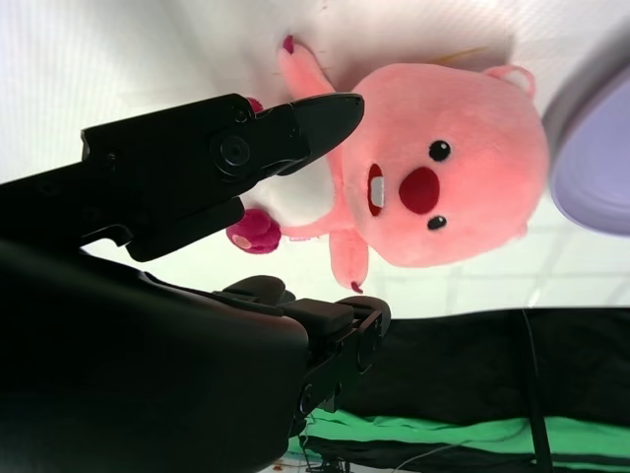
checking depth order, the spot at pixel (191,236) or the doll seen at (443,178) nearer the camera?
spot at pixel (191,236)
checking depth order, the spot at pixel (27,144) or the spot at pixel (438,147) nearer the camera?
spot at pixel (438,147)
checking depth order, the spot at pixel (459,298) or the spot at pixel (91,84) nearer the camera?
spot at pixel (91,84)
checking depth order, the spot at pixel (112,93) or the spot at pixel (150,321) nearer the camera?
spot at pixel (150,321)
